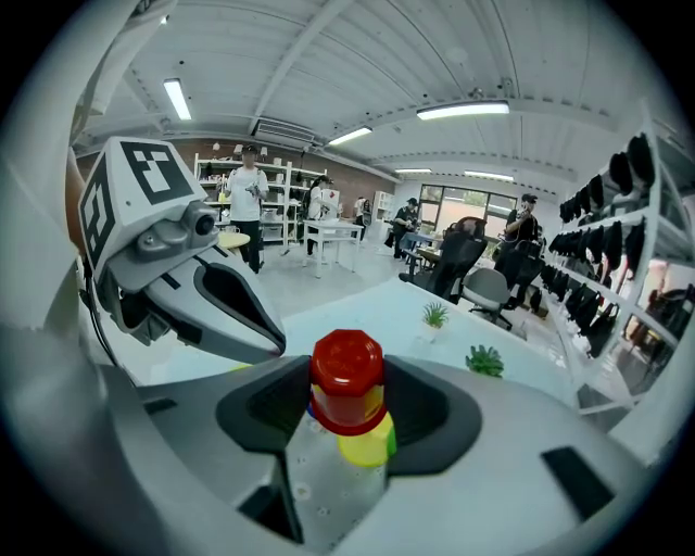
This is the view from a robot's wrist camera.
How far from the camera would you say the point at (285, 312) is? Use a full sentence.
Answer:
The scene depth at the point at (285, 312) is 164 centimetres.
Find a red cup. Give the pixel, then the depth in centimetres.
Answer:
(348, 377), 8 centimetres
